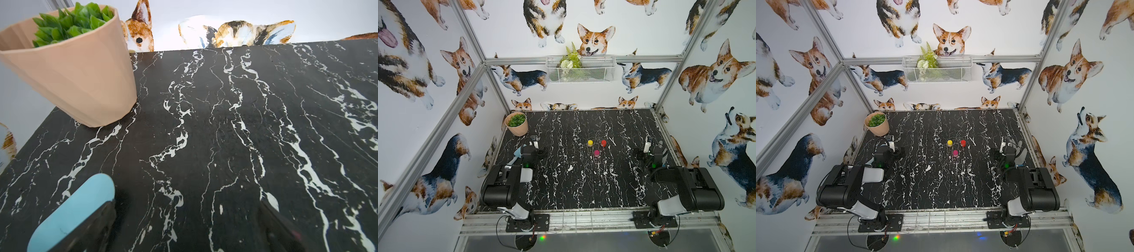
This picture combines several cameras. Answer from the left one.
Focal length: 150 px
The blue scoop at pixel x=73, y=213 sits 0.123 m from the gripper's fingertips.
